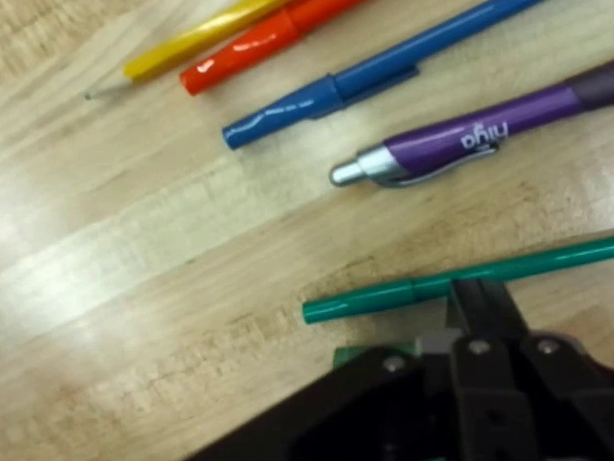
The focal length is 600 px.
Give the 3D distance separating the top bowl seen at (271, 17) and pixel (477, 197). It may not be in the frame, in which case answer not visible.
not visible

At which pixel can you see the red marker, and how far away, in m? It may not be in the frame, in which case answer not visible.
(307, 19), 0.187 metres

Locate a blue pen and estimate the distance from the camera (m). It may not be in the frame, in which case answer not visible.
(413, 53), 0.185 metres

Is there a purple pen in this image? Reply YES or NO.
YES

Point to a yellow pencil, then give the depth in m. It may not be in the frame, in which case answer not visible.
(232, 21), 0.190 metres

